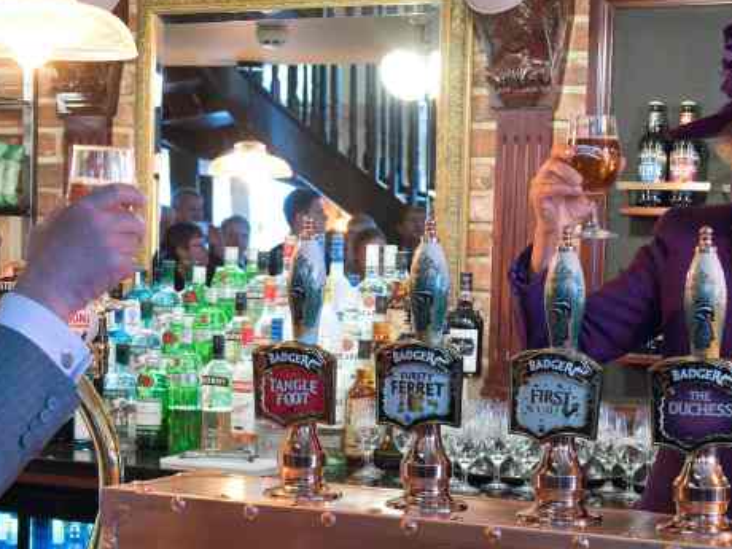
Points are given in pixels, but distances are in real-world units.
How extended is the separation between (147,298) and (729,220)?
2.01 m

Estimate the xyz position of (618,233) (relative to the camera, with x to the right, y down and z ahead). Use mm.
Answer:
(878, -143, 5568)

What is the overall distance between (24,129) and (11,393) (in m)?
5.03

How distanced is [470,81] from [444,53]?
146 millimetres

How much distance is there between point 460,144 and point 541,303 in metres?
3.25

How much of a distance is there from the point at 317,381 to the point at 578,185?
18.6 inches

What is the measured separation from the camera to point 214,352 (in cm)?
386

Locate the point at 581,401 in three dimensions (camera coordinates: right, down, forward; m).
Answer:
(0.25, 0.15, 1.86)

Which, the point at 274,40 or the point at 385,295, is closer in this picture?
the point at 385,295

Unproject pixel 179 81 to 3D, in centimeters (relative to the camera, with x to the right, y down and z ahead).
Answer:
(-73, -75, 618)

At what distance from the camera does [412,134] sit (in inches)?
227

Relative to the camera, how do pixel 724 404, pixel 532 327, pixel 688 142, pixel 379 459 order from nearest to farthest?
pixel 724 404, pixel 532 327, pixel 379 459, pixel 688 142

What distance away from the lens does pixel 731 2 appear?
534 cm

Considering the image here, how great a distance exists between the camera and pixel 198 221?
614 cm

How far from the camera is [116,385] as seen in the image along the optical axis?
4.21m

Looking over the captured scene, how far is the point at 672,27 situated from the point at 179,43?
1908 mm

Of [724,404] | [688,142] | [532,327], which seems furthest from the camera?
[688,142]

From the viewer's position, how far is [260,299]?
4.28 metres

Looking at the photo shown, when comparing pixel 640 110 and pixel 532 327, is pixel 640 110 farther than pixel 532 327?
Yes

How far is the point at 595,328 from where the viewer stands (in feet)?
8.68

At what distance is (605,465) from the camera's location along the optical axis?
3681mm

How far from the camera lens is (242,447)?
12.7 ft

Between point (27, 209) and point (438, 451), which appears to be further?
point (27, 209)
